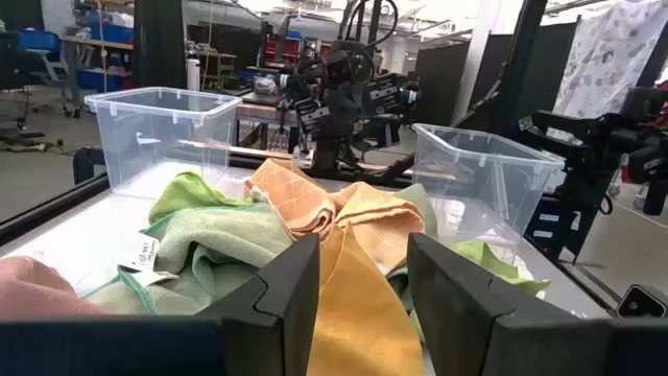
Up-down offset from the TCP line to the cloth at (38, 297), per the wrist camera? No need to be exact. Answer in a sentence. That's 106 millimeters down, gripper frame.
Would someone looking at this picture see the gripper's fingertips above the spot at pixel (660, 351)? Yes.
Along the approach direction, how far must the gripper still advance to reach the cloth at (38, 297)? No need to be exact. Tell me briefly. About 112 millimeters.
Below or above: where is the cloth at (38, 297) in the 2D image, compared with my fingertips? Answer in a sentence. The cloth at (38, 297) appears below the fingertips in the 2D image.
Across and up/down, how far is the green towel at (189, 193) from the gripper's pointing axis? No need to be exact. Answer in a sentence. The gripper should go 199 millimeters left and 95 millimeters down.
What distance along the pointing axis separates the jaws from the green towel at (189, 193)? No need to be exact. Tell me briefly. About 306 millimeters, forward only.
